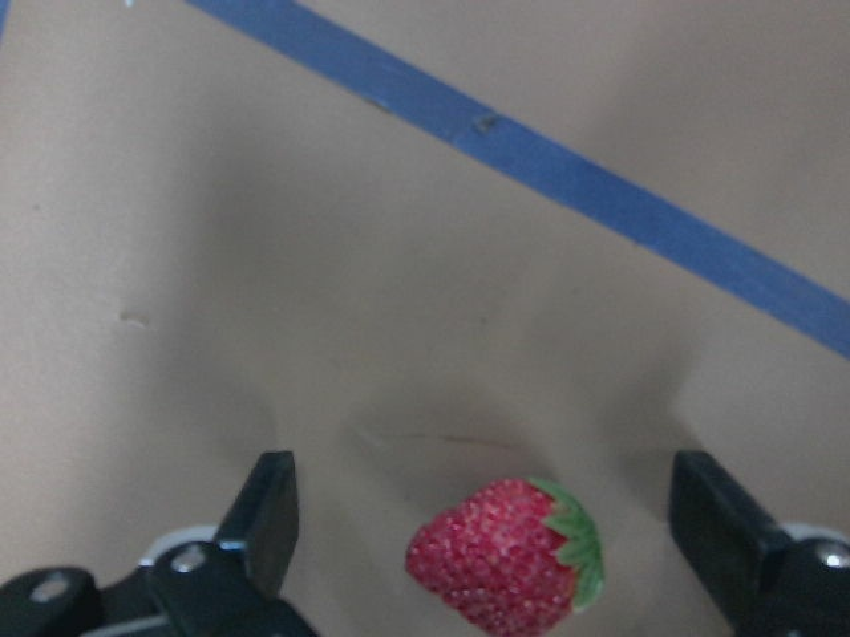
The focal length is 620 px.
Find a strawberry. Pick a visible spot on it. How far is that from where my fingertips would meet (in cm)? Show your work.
Where the fingertips would meet: at (480, 467), depth ≈ 15.9 cm
Strawberry: at (511, 558), depth ≈ 12.5 cm
Ahead = object depth - fingertip depth = 12.5 - 15.9 = -3.4 cm
Right of the fingertips ≈ 0.4 cm
Down from the fingertips ≈ 1.0 cm
Distance = sqrt(ahead^2 + right^2 + down^2) = sqrt((-3.4)^2 + 0.4^2 + 1.0^2) = 3.6 cm
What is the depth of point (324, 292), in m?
0.135
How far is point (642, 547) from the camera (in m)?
0.144
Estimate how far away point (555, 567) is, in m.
0.125
